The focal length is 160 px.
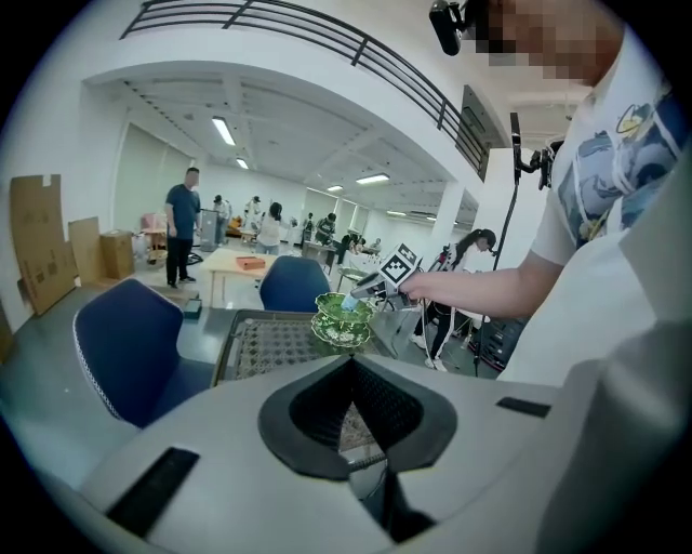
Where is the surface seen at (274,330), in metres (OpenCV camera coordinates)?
(-0.293, 0.222, 0.603)

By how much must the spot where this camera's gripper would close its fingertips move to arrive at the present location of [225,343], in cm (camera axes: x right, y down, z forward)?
(-40.9, 17.2, 33.2)

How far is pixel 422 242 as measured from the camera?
4.868m

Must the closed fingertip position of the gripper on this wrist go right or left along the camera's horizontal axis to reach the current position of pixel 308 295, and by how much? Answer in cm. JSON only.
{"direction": "left", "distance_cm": 25.4}

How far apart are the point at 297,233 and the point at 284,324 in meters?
5.570

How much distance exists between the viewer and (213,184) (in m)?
4.160

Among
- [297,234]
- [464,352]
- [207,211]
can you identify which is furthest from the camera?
[297,234]

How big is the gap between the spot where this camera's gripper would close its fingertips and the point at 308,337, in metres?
0.585

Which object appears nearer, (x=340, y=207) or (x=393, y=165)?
(x=393, y=165)

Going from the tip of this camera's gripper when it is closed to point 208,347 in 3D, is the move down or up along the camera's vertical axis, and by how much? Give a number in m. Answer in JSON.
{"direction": "down", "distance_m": 0.522}

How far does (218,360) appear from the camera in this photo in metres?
0.374

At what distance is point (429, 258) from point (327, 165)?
3223 millimetres

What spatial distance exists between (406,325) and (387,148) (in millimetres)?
2935

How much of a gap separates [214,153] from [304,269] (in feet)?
19.356

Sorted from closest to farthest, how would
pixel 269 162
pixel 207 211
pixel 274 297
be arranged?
1. pixel 274 297
2. pixel 207 211
3. pixel 269 162

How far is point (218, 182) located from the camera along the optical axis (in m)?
4.226

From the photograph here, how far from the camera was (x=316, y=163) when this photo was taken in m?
3.834

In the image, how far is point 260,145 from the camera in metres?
3.037

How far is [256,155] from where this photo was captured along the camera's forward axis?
364.9cm

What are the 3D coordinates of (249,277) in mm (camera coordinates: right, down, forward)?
(-961, 25, 1461)

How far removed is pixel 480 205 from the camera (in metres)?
2.619

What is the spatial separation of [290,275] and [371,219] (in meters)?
4.984

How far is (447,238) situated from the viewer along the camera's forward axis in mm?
2518

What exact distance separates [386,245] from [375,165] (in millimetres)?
2729

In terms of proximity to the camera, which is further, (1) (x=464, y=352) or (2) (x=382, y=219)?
(2) (x=382, y=219)

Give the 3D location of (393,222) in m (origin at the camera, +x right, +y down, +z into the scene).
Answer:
(1.518, -1.769, 5.247)

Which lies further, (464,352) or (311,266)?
(464,352)
